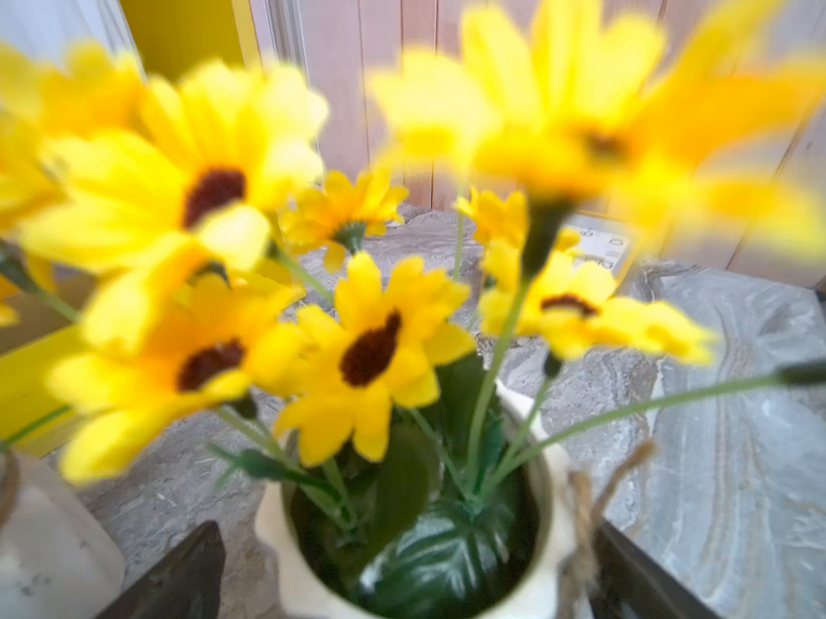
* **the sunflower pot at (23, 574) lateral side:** left
